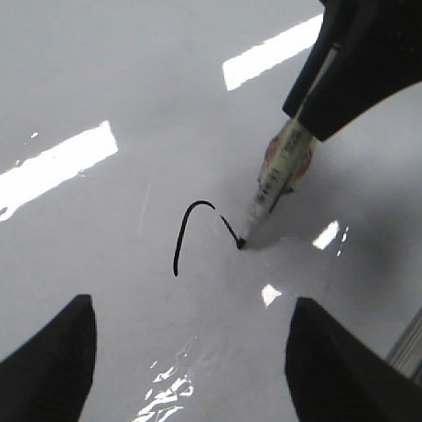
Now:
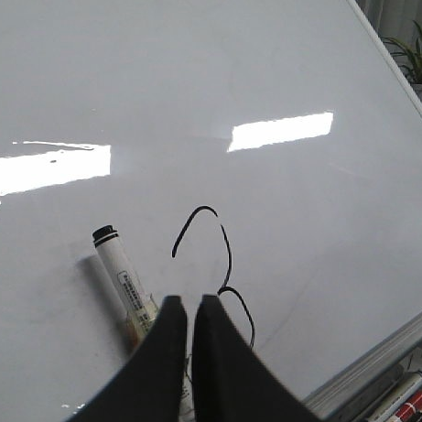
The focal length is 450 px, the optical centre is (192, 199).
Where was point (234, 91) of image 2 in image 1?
[196, 51]
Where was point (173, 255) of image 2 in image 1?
[175, 273]
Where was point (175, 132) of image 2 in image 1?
[138, 125]
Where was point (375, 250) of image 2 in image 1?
[406, 179]
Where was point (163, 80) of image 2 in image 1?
[107, 67]
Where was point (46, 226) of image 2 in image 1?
[14, 295]
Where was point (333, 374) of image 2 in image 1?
[395, 341]
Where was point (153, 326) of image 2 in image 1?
on the gripper
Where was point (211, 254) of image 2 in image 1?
[219, 254]
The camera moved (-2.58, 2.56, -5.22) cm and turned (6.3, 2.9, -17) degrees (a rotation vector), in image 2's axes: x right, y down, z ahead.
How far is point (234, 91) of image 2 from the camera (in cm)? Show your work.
Match in image 1: (196, 51)
Lens distortion: small
Without the rotation = (196, 51) rotated by (-6.3, -2.9, 17) degrees = (208, 108)
Parallax in x = 208 - 234 = -26 px
Pixels from centre = 208 - 192 = 16 px
Depth = (focal length * move right - pixels from centre * move ahead) / parallax = (450 * (-2.58) - 16 * (-5.22)) / (-26) = (-1161 - (-83.52)) / (-26) = -1077.48 / (-26) = 41.4 cm
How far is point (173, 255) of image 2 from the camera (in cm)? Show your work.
Match in image 1: (175, 273)
Lens distortion: small
Without the rotation = (175, 273) rotated by (-6.3, -2.9, 17) degrees = (123, 313)
Parallax in y = 313 - 255 = 58 px
Pixels from centre = 313 - 199 = 114 px
Depth = (focal length * move down - pixels from centre * move ahead) / parallax = (450 * 2.56 - 114 * (-5.22)) / 58 = (1152 - (-595.08)) / 58 = 1747.08 / 58 = 30.1 cm
